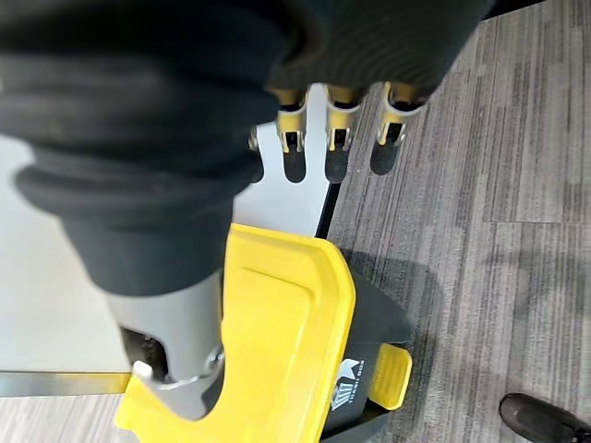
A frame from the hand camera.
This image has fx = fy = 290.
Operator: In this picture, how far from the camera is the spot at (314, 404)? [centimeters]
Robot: About 29.5 centimeters.
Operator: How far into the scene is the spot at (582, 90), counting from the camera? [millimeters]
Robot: That's 588 millimeters.
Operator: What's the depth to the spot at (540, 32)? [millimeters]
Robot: Around 670 millimeters.
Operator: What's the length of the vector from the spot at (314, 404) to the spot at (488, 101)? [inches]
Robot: ~30.7 inches
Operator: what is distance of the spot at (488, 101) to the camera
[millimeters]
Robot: Depth: 693 millimeters.
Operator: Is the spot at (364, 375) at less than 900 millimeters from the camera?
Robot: yes
